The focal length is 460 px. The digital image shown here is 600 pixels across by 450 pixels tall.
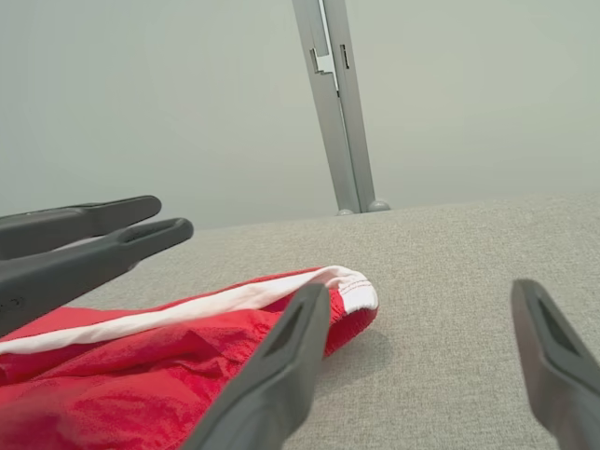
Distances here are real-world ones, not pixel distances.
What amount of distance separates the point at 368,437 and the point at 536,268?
0.590 ft

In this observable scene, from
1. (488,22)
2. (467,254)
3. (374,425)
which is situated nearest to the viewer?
(374,425)

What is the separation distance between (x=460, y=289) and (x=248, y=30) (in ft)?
1.748

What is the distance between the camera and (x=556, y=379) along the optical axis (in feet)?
0.230

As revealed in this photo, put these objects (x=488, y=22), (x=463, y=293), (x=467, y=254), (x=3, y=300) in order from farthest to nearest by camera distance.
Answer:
(x=488, y=22), (x=467, y=254), (x=463, y=293), (x=3, y=300)

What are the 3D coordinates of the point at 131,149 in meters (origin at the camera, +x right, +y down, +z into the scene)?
(-0.258, -0.118, 0.810)

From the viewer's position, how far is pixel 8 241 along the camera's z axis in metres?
0.213

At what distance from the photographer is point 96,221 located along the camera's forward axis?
0.770 ft

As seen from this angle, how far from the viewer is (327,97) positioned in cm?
71.6

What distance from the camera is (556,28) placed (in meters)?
0.605

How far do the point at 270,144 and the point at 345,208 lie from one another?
0.157m

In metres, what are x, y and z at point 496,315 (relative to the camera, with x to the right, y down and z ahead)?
(0.126, 0.058, 0.276)

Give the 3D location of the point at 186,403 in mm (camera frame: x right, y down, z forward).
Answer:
(-56, 91, 245)

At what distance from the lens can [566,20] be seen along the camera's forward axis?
59.8cm

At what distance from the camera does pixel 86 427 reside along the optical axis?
0.239m

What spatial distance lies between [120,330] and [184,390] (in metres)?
0.063

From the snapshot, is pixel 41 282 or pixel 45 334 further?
pixel 45 334

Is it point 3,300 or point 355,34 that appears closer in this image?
point 3,300

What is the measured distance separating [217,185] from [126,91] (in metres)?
0.186

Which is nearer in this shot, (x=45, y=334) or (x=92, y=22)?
(x=45, y=334)

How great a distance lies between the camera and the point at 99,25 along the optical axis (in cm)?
73.2

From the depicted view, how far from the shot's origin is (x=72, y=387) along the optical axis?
0.271m
